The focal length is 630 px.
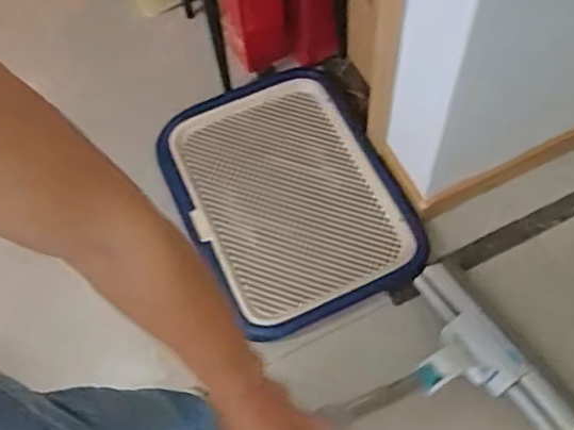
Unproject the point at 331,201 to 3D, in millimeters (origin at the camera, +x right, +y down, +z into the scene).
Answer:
(98, -29, 1369)

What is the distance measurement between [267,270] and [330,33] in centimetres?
58.4

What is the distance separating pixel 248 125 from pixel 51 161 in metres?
1.171

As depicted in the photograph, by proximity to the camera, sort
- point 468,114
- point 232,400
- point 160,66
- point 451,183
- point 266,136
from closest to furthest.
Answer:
point 232,400 → point 468,114 → point 451,183 → point 266,136 → point 160,66

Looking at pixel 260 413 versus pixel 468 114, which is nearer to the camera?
pixel 260 413

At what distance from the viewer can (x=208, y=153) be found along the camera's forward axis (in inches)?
57.91

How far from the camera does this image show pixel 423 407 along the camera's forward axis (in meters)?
1.363

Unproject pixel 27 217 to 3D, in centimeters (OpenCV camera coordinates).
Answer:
(-13.2, 0.1, 32.6)

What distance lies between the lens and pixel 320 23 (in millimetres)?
1440

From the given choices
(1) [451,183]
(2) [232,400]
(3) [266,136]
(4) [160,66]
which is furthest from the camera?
(4) [160,66]

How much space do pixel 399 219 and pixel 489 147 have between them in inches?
9.37

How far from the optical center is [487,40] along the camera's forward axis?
3.341ft

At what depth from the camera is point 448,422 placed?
53.00 inches

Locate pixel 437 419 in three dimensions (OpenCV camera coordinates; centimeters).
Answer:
(32.7, 44.6, 135.5)

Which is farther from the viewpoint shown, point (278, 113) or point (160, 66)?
point (160, 66)

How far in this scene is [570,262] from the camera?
1322 millimetres

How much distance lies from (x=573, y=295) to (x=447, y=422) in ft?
1.253

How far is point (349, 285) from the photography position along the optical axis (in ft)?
4.097

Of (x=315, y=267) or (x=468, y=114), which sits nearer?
(x=468, y=114)

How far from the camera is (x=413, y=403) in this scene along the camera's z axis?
4.504ft

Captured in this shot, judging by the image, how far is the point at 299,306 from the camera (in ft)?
4.106

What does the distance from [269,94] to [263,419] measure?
1088 millimetres

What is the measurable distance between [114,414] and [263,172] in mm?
736
